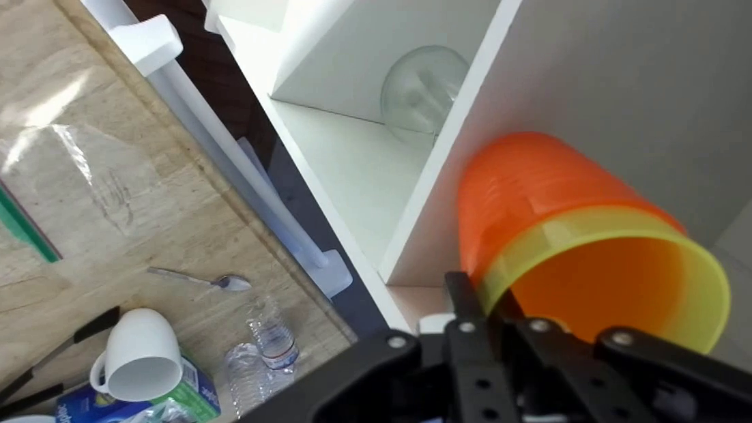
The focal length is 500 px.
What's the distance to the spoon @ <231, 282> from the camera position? It's roughly 77.7 cm from the lens.
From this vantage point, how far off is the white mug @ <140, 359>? The camera is 68.9 cm from the white mug @ <140, 359>.
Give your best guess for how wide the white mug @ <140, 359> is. 11.1 cm or so.
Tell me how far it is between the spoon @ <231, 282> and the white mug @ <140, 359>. roughly 16.6 cm
